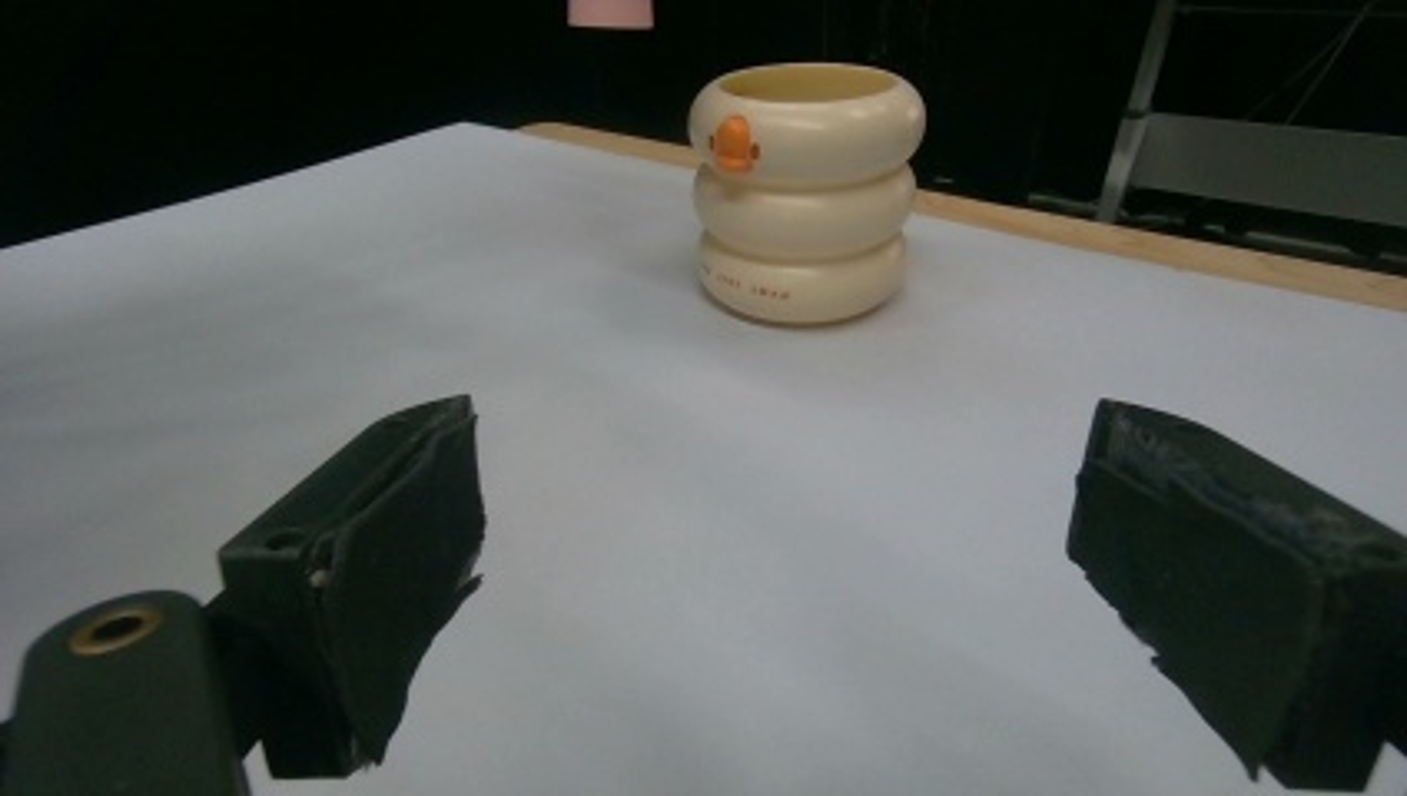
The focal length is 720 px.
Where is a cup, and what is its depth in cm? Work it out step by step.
Location: (804, 187)
Endpoints: (695, 194), (910, 194)
Span in the image = 910 - 695 = 215 px
Real span ≈ 9.4 cm
Distance from the camera = focal length × real span / span in the image = 720 × 9.4 / 215 = 31.5 cm
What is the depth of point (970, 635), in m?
0.20
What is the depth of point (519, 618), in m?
0.21
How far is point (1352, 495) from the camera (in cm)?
23.3
